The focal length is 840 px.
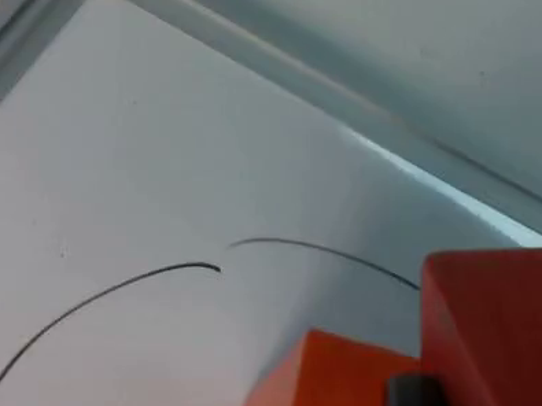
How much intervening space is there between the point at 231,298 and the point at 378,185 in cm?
5.6

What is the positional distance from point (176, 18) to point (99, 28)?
0.022 meters

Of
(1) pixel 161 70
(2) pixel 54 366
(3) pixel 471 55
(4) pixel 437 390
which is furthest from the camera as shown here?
(3) pixel 471 55

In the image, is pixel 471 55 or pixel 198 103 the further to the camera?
pixel 471 55

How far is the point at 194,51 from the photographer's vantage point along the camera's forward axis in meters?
0.242

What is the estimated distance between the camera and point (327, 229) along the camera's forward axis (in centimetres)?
22.7

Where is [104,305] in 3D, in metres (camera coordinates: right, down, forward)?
(-0.040, 0.024, 0.204)

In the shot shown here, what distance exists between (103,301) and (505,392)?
0.432ft

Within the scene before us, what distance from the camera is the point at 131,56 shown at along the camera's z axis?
23.6 centimetres

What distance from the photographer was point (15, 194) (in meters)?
0.211

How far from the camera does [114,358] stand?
199 mm

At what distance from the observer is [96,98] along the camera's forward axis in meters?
0.228

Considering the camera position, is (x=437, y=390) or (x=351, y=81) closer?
(x=437, y=390)

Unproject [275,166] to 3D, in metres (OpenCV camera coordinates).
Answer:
(0.001, -0.010, 0.232)

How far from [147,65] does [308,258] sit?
0.071 m

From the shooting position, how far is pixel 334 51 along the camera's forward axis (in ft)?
0.858

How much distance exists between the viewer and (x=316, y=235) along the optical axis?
0.226 meters

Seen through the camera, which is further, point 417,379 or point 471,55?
point 471,55

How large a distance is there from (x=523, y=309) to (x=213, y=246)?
0.402 feet

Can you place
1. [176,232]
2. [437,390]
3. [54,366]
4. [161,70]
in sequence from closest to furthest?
[437,390]
[54,366]
[176,232]
[161,70]

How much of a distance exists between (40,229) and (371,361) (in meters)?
0.095

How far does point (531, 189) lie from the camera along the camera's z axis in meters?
0.251

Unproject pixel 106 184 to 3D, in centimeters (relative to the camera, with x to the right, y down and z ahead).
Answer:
(-4.2, -0.5, 21.8)
